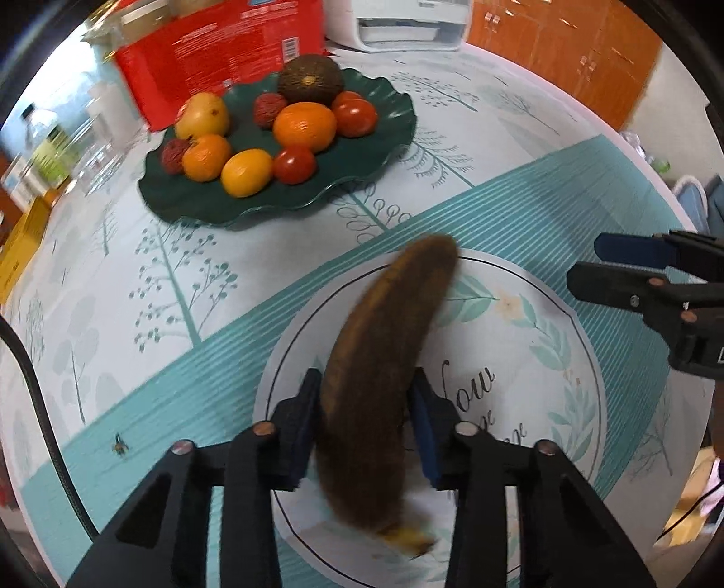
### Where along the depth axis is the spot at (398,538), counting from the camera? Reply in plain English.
The depth of the spot at (398,538) is 9.7 centimetres.

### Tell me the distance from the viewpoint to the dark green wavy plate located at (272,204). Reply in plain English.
The distance between the lens and the dark green wavy plate located at (272,204) is 15.0 centimetres.

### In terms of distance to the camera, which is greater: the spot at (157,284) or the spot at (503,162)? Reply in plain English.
In this photo, of the spot at (157,284) and the spot at (503,162), the more distant one is the spot at (503,162).

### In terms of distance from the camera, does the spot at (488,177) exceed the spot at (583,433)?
yes

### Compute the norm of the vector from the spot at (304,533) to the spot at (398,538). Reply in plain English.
The distance of the spot at (304,533) from the spot at (398,538) is about 4.5 centimetres.

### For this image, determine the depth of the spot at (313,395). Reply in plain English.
Along the camera's viewing axis, the spot at (313,395) is 10.0 centimetres out.

